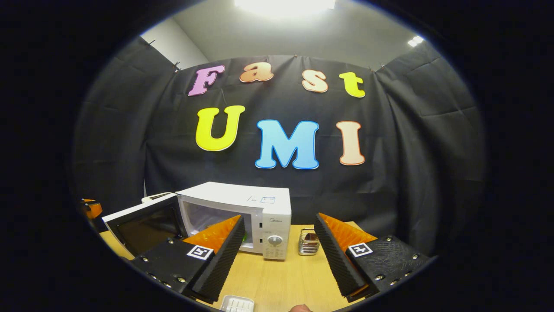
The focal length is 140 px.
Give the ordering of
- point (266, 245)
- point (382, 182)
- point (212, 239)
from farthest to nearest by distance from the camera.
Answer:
point (382, 182) > point (266, 245) > point (212, 239)

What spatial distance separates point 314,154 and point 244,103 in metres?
0.541

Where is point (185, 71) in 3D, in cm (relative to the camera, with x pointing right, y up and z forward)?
(-82.8, 88.5, 77.7)

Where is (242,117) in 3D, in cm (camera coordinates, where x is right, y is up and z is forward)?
(-21.2, 28.0, 76.4)

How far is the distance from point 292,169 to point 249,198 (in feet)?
1.149

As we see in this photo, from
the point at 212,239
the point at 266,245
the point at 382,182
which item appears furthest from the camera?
the point at 382,182

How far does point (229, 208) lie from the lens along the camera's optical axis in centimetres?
37.4

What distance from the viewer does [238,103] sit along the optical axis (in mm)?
771

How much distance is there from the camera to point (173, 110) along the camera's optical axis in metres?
0.737

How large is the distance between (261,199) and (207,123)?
640 millimetres

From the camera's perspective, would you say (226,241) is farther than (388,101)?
No

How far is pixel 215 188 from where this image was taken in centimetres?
55.0

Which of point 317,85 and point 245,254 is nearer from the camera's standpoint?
point 245,254

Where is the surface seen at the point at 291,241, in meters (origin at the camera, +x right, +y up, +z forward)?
(0.055, -0.407, 0.506)

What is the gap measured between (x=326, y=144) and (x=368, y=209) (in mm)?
530

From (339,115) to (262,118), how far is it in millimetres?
466

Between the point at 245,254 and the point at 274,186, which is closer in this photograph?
the point at 245,254

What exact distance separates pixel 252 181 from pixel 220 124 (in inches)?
16.85

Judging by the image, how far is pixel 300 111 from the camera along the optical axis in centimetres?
76.3

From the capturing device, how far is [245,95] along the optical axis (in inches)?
30.52

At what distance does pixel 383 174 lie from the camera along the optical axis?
0.672 m

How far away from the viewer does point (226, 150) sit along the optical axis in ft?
2.468

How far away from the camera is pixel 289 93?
2.535 feet
